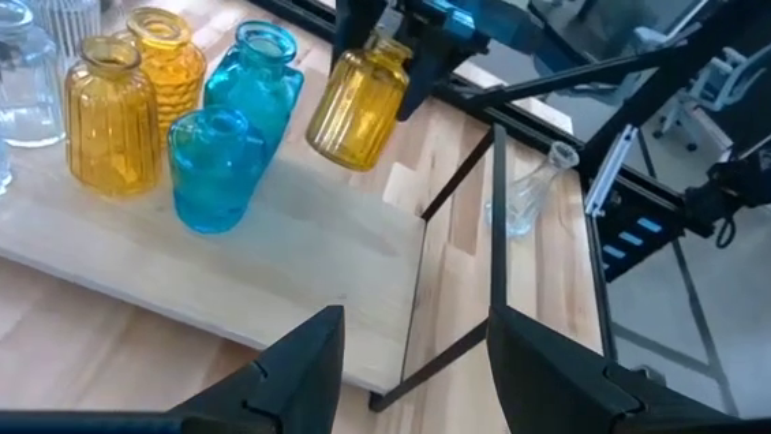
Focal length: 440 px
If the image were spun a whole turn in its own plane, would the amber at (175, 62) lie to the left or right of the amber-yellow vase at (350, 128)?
left
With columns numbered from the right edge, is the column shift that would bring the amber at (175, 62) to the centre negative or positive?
negative
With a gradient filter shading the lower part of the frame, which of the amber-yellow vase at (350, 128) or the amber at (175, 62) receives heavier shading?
the amber-yellow vase
